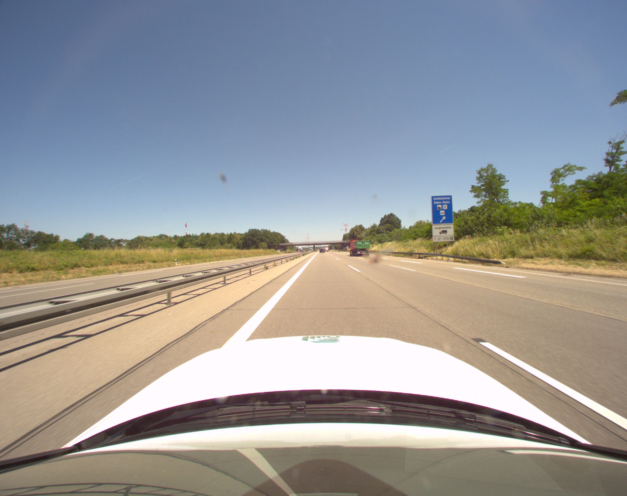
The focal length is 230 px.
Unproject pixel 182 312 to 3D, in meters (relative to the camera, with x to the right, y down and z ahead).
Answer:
(-3.40, 1.62, 5.91)

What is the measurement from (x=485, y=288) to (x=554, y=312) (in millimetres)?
3405

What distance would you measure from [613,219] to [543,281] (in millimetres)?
21353

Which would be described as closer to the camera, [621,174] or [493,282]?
[493,282]

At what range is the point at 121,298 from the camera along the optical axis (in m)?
4.85

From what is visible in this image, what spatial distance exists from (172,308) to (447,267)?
17.5 meters

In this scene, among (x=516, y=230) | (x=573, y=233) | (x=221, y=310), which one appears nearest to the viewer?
(x=221, y=310)

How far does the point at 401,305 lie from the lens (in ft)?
20.4

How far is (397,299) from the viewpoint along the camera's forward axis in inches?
272

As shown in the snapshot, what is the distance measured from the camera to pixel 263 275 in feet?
46.4

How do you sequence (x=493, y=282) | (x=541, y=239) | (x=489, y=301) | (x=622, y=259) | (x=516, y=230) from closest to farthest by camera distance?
(x=489, y=301), (x=493, y=282), (x=622, y=259), (x=541, y=239), (x=516, y=230)

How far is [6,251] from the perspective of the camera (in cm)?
2074

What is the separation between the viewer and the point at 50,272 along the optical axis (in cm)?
2135

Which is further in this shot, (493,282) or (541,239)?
(541,239)

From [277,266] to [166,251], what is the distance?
30.0 m

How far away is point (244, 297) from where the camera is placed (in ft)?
24.4

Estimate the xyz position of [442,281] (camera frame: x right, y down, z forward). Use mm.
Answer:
(5610, 1535, 10538)

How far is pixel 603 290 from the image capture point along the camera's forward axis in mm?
7963

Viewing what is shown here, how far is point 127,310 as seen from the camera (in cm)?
623

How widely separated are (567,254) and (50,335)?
24257 mm

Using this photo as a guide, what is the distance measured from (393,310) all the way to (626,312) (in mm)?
5182

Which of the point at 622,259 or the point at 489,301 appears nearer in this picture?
the point at 489,301

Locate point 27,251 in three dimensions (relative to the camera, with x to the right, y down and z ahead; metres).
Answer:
(-27.28, 0.45, 22.06)
